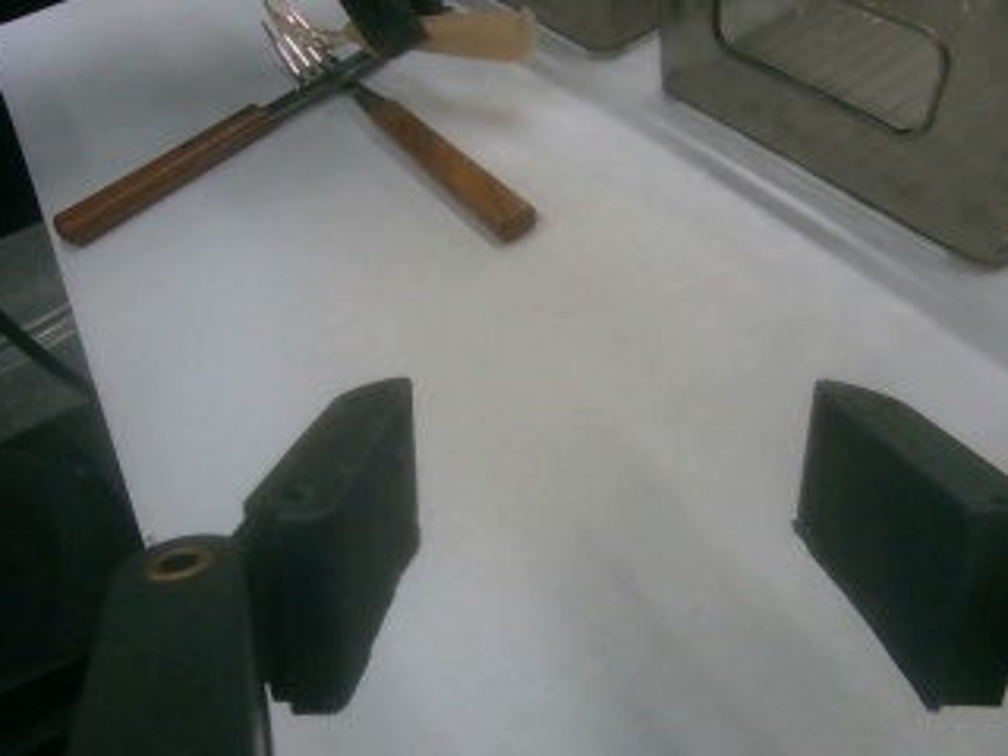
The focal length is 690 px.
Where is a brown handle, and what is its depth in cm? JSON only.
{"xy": [162, 177], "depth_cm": 28.5}
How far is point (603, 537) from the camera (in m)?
0.174
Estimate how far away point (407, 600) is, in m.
0.171
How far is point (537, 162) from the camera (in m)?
0.267
